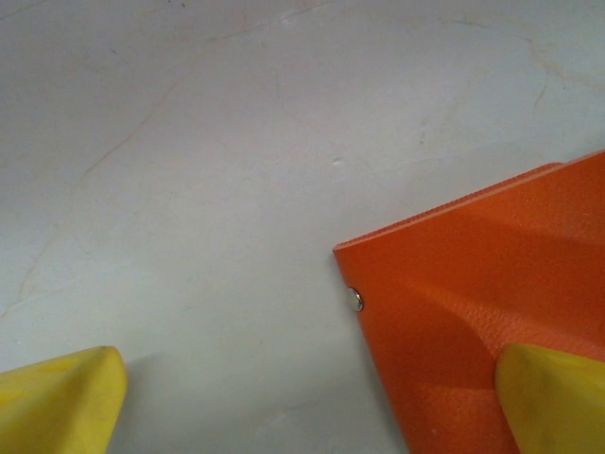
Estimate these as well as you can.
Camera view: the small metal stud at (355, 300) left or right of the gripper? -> right
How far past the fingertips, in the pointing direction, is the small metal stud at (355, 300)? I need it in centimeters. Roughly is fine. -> 1
